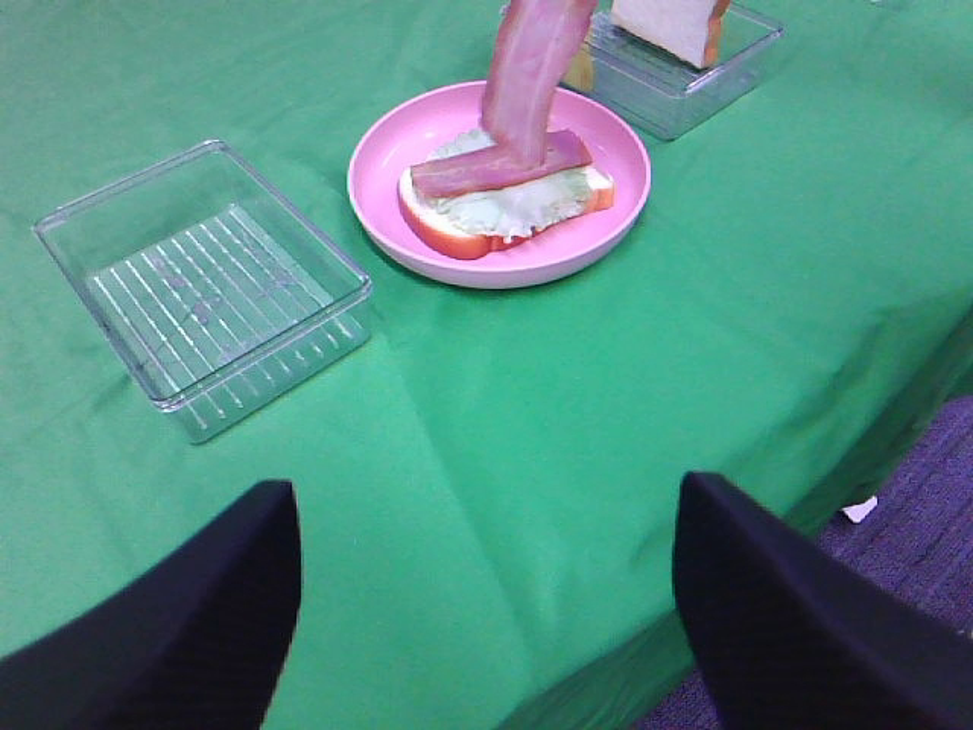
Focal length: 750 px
Operator question: is the green cloth at x=532, y=396 on the right of the gripper? Write 1 for yes and 0 for no.
Answer:
1
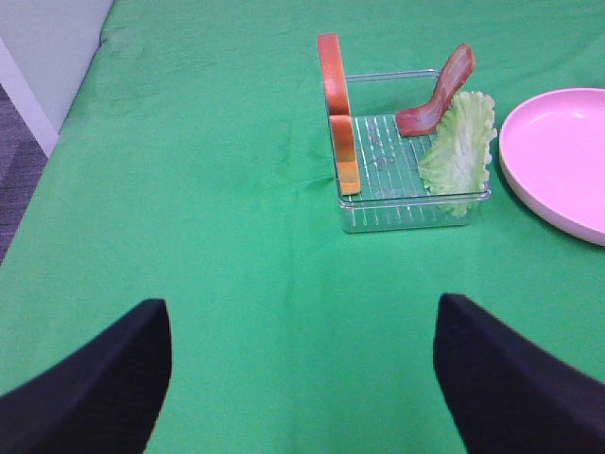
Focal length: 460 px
Operator question: is the bacon strip on the right of the gripper? Write 1 for yes and 0 for no.
Answer:
1
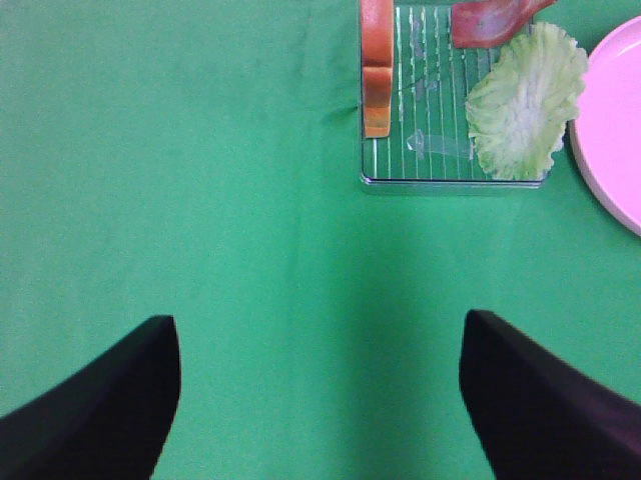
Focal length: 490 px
Operator question: is the bacon strip at x=491, y=22 on the right of the gripper? Write 1 for yes and 0 for no.
Answer:
1
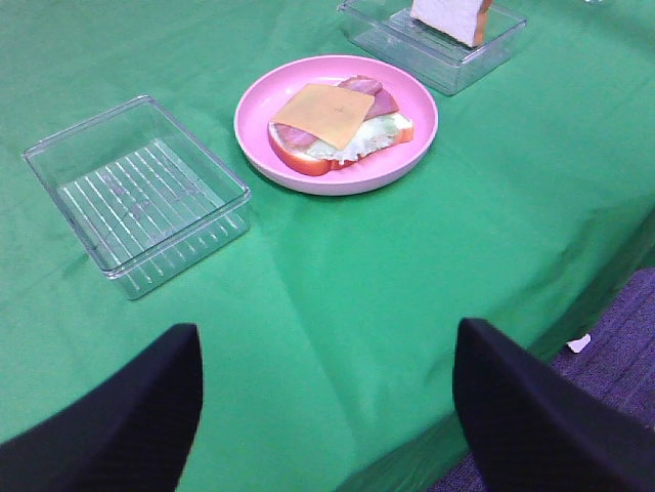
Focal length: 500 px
Operator question: is the tray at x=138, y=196 on the right of the gripper? Write 1 for yes and 0 for no.
Answer:
0
